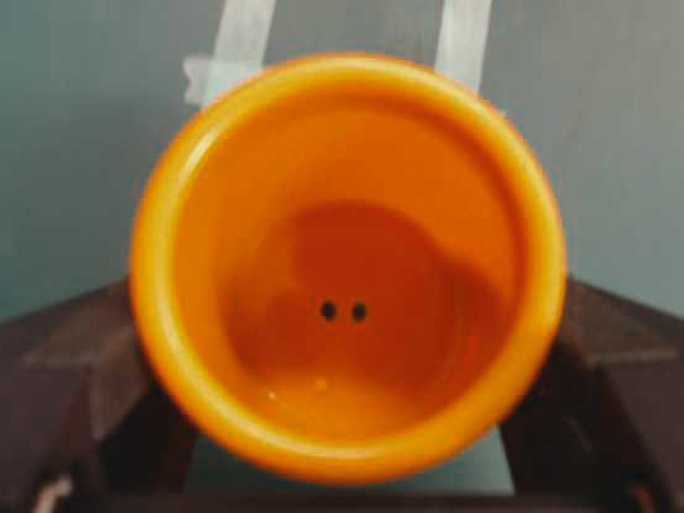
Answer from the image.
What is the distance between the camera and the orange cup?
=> 0.154 meters
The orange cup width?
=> 0.057 meters
